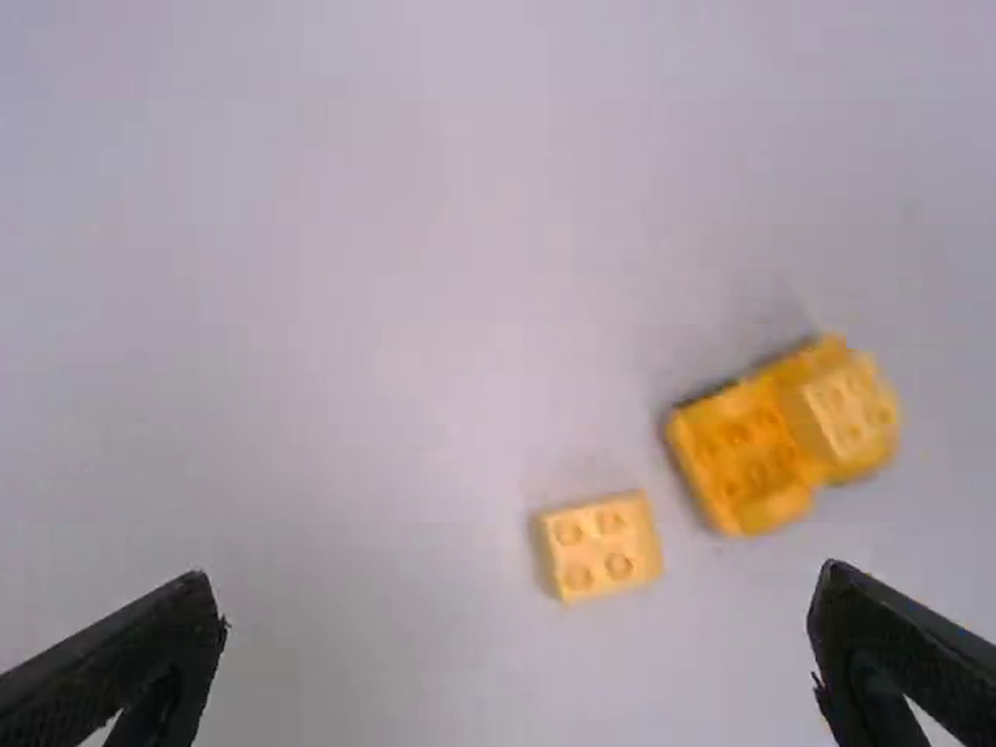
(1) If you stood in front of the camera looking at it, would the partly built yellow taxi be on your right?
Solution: No.
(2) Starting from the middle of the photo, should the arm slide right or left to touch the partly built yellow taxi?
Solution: Right.
